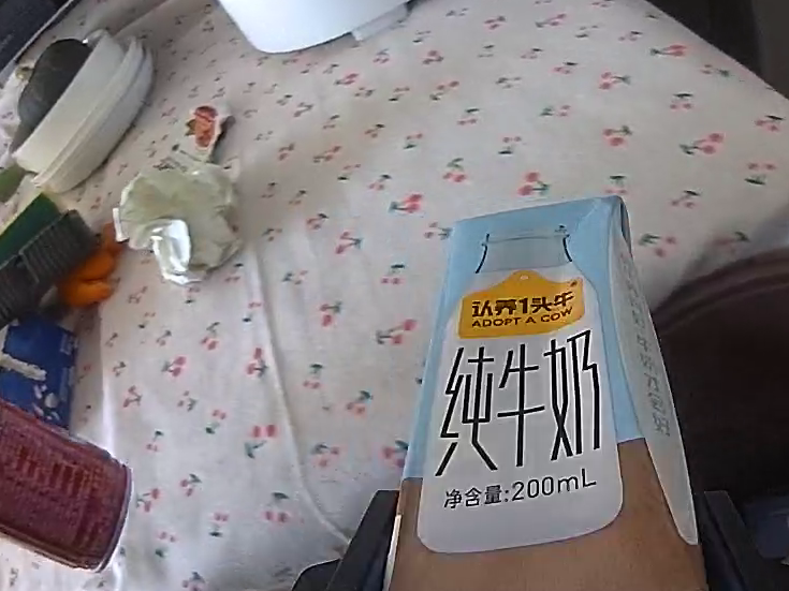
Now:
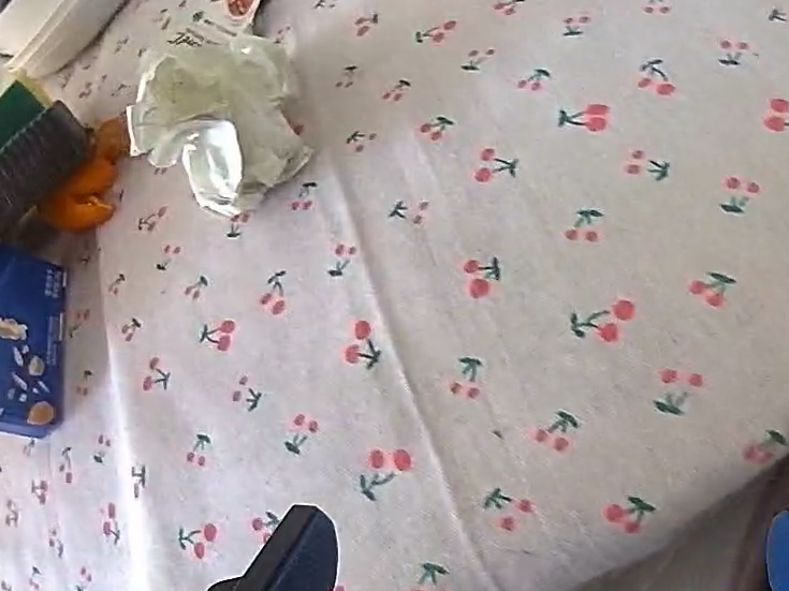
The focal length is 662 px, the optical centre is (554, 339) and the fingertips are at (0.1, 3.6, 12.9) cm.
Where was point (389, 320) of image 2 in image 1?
[274, 346]
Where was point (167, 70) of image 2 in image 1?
[142, 185]
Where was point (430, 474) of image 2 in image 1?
[285, 439]
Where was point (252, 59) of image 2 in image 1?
[200, 179]
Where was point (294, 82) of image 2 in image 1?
[234, 195]
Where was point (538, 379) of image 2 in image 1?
[353, 372]
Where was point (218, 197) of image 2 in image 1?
[174, 272]
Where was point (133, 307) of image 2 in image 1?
[121, 354]
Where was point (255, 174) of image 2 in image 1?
[201, 257]
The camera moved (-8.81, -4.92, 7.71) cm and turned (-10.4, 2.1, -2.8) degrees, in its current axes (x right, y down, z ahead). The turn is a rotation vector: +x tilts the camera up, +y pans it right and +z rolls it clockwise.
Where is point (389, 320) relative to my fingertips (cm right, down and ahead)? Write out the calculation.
Match in image 1: (274, 346)
Lens distortion: too large to triangulate
Depth by eye ≈ 20.2 cm
Right of the camera ≈ -5.2 cm
Down from the camera ≈ -0.6 cm
Offset = (right, down, depth) - fingertips = (-5.2, -0.6, 20.2) - (0.1, 3.6, 12.9) = (-5.3, -4.2, 7.3) cm
Would the fingertips close on that exact spot? no
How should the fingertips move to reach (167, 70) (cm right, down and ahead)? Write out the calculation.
Match in image 1: (142, 185)
Lens distortion: too large to triangulate
Depth by eye ≈ 18.0 cm
Right of the camera ≈ -12.9 cm
Down from the camera ≈ -9.0 cm
Offset = (right, down, depth) - fingertips = (-12.9, -9.0, 18.0) - (0.1, 3.6, 12.9) = (-13.0, -12.6, 5.1) cm
Would the fingertips close on that exact spot? no
